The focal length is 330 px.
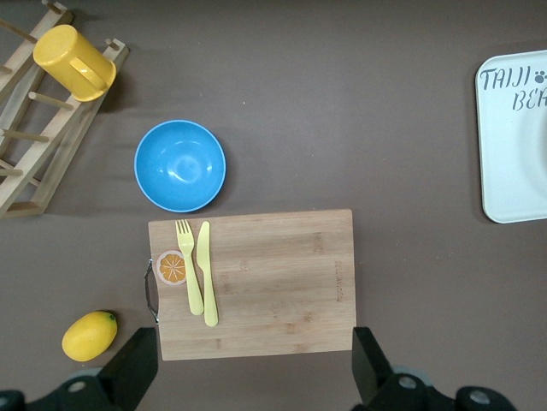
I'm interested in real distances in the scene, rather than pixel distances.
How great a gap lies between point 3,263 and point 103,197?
0.21m

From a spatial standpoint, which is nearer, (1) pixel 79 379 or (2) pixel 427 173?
(1) pixel 79 379

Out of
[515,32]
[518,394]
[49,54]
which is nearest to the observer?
[49,54]

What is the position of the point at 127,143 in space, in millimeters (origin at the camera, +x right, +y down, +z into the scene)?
(-240, -107, 534)

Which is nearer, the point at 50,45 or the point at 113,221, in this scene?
the point at 50,45

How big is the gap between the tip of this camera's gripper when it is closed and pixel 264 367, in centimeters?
45.4

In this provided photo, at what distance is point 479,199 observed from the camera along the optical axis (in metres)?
0.54

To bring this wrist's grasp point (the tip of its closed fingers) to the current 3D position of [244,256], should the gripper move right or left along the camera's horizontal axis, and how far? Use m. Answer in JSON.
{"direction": "left", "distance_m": 0.040}

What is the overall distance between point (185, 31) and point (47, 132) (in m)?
0.26

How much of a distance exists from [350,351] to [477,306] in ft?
0.75

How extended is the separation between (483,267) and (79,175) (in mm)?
689

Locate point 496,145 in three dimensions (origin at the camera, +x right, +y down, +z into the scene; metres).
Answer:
(0.357, -0.104, 0.533)

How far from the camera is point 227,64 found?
20.57 inches

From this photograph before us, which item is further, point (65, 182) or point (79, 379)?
point (65, 182)

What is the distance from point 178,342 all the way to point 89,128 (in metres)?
0.38

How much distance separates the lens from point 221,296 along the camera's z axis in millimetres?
544

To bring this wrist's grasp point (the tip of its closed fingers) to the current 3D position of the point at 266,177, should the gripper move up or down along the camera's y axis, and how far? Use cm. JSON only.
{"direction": "up", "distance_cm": 11.4}

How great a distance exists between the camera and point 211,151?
51.1 centimetres

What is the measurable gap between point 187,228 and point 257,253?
0.12 m

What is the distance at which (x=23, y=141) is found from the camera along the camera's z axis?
531 mm

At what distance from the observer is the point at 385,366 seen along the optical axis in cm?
11.6

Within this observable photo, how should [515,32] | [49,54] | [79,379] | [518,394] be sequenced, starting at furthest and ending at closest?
[518,394], [515,32], [49,54], [79,379]

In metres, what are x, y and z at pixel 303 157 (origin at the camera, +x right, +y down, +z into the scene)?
(0.045, -0.084, 0.536)

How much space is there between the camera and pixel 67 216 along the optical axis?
0.55 meters

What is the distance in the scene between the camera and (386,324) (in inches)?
22.09

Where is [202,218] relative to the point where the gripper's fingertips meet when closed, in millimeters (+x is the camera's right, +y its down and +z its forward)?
(-107, -47, 368)

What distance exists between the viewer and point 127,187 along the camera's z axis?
0.54 metres
